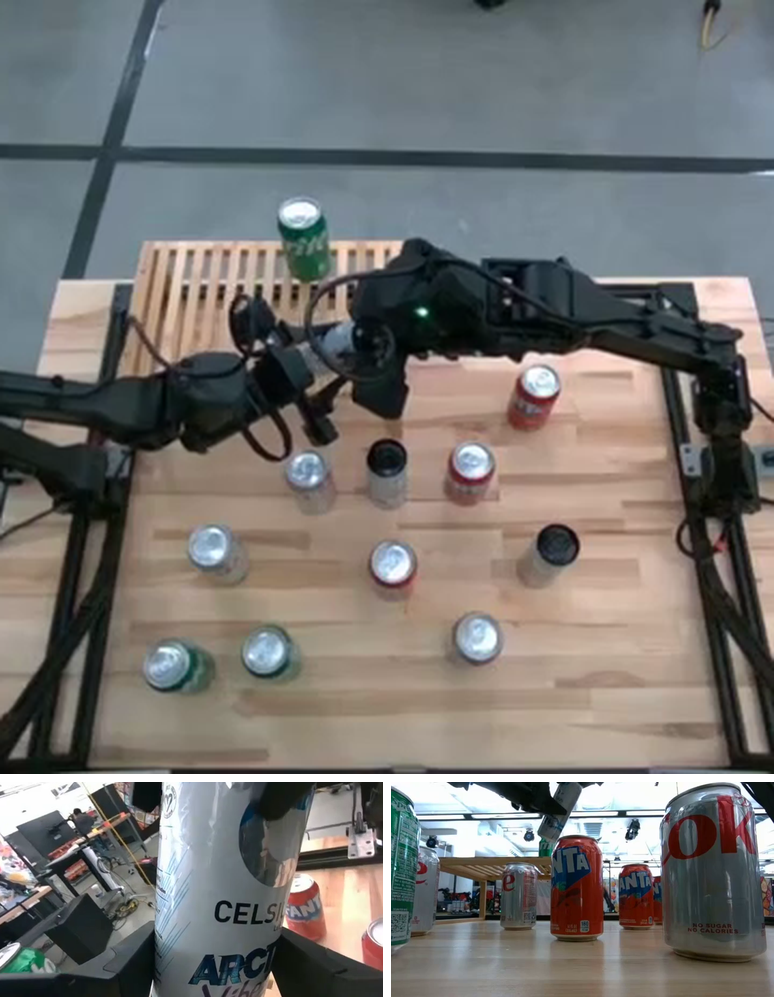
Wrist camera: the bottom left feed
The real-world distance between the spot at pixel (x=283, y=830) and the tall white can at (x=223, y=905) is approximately 0.03 metres.
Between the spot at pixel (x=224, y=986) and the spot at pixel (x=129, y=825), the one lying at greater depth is the spot at pixel (x=129, y=825).
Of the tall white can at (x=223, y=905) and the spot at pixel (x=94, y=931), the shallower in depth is the tall white can at (x=223, y=905).
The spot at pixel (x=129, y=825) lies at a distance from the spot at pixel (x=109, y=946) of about 2.83 metres.
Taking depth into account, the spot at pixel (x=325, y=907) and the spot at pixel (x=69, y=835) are 3.33 metres apart.
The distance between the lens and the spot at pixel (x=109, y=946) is 2.37 metres.
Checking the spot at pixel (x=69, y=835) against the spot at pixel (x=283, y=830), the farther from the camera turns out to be the spot at pixel (x=69, y=835).
